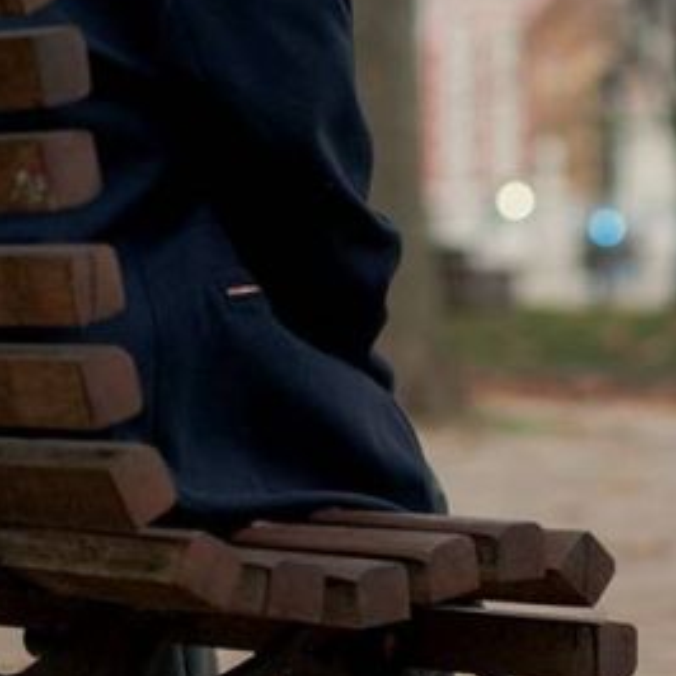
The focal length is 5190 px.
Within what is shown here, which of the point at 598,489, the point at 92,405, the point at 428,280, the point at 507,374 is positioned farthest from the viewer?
the point at 507,374

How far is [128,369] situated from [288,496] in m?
0.46

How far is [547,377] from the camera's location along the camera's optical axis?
124 feet

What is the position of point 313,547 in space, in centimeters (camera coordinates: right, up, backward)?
(-2, -21, -516)

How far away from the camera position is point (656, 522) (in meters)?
18.0

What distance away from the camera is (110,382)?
4874 mm

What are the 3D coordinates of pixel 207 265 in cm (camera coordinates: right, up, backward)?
(-14, 8, -541)

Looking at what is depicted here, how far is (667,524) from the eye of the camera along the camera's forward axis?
17.9 meters

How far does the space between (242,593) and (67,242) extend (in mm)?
484

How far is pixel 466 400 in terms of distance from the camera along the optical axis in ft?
80.9

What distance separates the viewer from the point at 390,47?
2292 centimetres

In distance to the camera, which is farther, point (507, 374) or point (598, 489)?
point (507, 374)

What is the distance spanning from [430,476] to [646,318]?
4037 centimetres

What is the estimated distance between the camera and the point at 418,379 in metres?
24.0

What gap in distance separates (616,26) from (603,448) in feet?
182

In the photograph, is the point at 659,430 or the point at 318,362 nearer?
the point at 318,362

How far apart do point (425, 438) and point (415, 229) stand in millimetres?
956

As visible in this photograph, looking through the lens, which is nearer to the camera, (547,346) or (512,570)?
(512,570)

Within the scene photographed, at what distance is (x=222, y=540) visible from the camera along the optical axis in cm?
515

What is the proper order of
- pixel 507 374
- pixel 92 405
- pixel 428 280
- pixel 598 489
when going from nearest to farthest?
pixel 92 405
pixel 598 489
pixel 428 280
pixel 507 374

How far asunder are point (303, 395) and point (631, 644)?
0.44 m

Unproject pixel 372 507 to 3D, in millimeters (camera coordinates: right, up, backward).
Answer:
(36, -178, -5493)

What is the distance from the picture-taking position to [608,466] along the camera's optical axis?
22.4 meters
